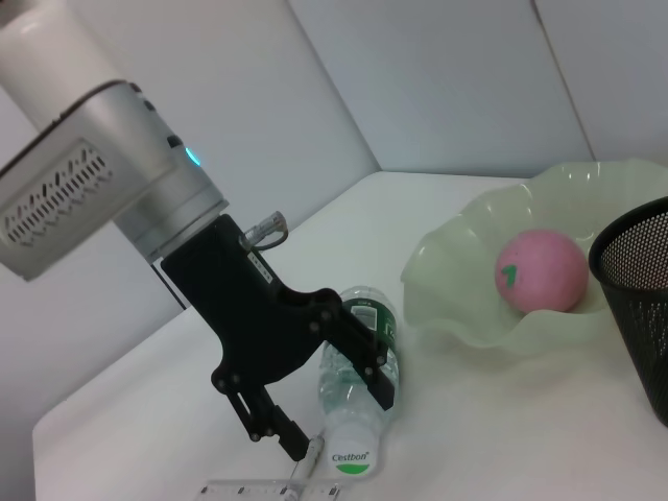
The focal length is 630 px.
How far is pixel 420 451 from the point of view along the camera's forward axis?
430 mm

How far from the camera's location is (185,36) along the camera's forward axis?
0.841 m

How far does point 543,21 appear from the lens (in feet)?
1.864

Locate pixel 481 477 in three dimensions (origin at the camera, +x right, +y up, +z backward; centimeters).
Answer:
(8.5, -13.7, -38.6)

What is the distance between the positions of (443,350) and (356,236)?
0.317 metres

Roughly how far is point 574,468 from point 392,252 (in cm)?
38.0

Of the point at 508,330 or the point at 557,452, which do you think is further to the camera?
the point at 508,330

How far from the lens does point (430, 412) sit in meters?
0.457

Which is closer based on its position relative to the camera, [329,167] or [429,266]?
[429,266]

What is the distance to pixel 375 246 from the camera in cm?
74.7

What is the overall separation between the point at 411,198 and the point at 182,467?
43.0 cm

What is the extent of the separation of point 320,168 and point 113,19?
1.123 feet

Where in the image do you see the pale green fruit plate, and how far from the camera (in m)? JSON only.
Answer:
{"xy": [458, 304], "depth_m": 0.503}

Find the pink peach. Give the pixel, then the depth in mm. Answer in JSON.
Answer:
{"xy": [539, 270], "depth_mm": 451}

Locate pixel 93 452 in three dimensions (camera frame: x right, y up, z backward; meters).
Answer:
(-0.260, -0.211, -0.670)

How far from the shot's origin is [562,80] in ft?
1.945

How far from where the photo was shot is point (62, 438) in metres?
0.737

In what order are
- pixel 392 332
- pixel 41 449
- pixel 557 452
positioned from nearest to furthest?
pixel 557 452 < pixel 392 332 < pixel 41 449

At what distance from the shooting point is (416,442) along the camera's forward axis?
440mm
